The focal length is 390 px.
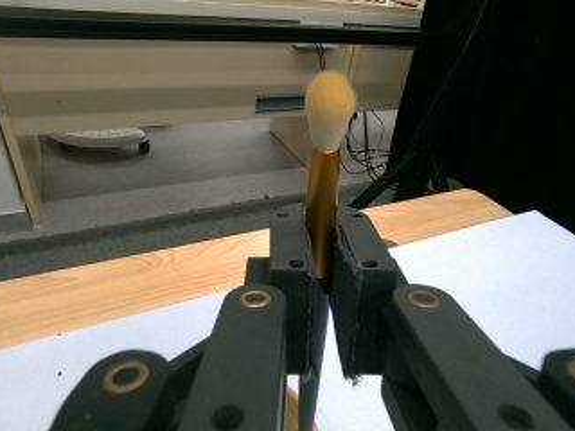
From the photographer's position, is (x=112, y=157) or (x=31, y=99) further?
(x=112, y=157)

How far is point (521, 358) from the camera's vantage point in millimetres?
338

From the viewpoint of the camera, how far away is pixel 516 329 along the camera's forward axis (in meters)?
0.366

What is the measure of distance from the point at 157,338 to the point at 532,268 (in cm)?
40.7

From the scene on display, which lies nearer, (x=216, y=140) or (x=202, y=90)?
(x=202, y=90)

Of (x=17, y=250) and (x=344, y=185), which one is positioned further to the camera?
(x=344, y=185)

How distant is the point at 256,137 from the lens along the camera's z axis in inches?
80.55

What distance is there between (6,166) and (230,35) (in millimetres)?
783

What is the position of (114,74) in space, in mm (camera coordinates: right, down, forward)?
(-524, -426, 1159)

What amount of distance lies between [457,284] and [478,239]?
0.101 metres

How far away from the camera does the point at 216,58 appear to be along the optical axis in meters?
1.258

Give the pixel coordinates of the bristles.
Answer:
[331, 110]

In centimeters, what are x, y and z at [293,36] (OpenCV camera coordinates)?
(1.5, -45.9, 99.9)

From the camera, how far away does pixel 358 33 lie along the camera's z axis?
1.067m

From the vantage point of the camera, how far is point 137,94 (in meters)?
1.224

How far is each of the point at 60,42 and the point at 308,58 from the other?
2.584 feet

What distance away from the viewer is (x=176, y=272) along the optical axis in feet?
1.287

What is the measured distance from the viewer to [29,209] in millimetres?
1244
